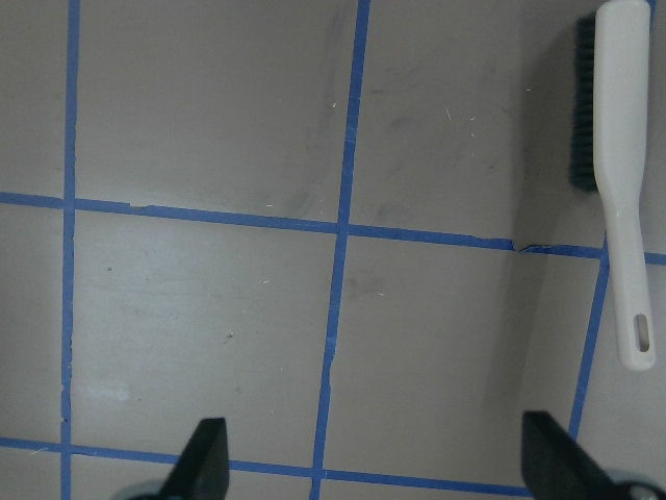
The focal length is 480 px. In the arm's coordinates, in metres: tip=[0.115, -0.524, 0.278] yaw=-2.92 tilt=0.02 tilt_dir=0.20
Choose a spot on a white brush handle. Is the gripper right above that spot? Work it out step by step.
White brush handle: pixel (622, 20)
Where the gripper would land: (355, 285)
Offset right in the image ≈ 0.200 m
Offset up in the image ≈ 0.205 m
Image right, in the arm's axes = (cos(yaw), sin(yaw)) = (cos(-2.92), sin(-2.92)) = (-0.976, -0.220)
Image up, in the arm's axes = (-sin(yaw), cos(yaw)) = (0.220, -0.976)
Move = offset right × image right + offset up × image up = 0.200 × (-0.976, -0.220) + 0.205 × (0.220, -0.976) = (-0.150, -0.244) m
New position = tip + move = (0.115, -0.524) + (-0.150, -0.244) = (-0.035, -0.768) m
Length of the move = √((-0.150)² + (-0.244)²) = 0.286 m
Lined up (within 0.02 m)? 0.286 ≥ 0.02, so no
